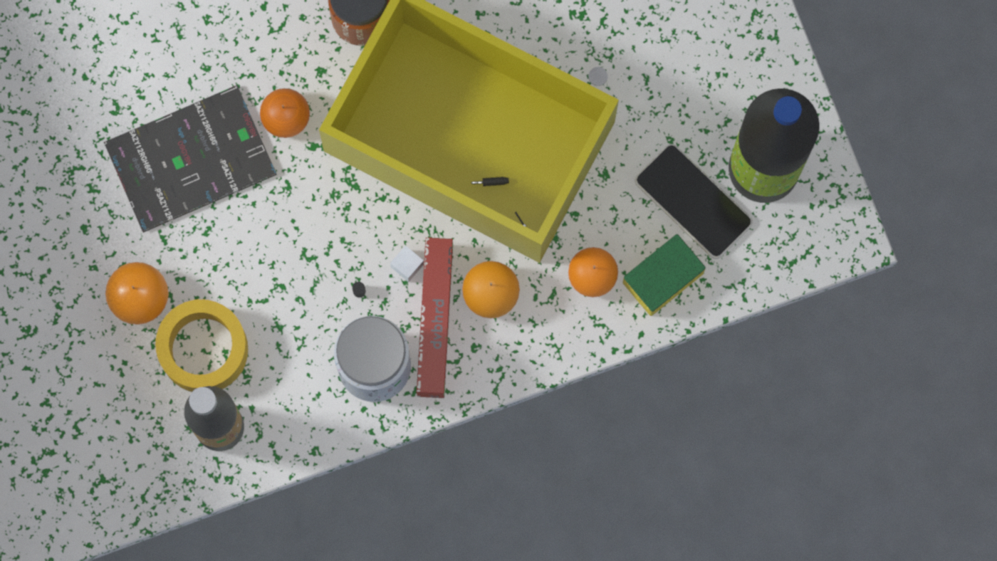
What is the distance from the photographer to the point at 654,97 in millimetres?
3826

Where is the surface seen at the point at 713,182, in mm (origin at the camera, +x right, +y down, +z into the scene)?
(264, -120, 3799)

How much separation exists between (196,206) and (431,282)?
306 millimetres

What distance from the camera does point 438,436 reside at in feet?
15.207

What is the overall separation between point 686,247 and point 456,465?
3.195 feet

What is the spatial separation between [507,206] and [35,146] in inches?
23.09

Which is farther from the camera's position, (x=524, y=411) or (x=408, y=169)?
(x=524, y=411)

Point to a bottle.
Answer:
(773,144)

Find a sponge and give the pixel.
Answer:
(664,275)

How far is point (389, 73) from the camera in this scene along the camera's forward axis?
12.558ft

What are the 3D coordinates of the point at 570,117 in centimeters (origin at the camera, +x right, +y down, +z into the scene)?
(8.9, -20.1, 381.9)

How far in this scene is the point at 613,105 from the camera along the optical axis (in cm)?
370.1

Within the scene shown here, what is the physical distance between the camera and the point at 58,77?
3.828 metres

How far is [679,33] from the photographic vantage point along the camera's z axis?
3.841 meters

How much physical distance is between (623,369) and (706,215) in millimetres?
891

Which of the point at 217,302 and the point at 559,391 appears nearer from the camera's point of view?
the point at 217,302

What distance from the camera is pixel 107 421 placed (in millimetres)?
3752

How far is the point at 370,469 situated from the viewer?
15.177ft
